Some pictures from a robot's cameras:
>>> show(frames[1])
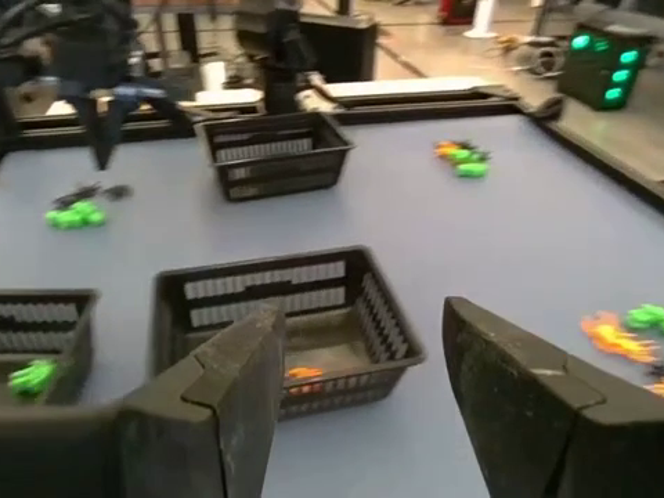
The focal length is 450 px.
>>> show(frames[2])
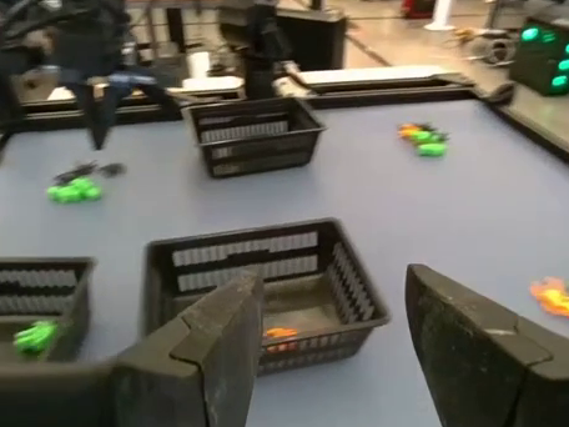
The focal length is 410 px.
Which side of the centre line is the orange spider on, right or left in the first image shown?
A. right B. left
A
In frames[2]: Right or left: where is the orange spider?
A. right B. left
A
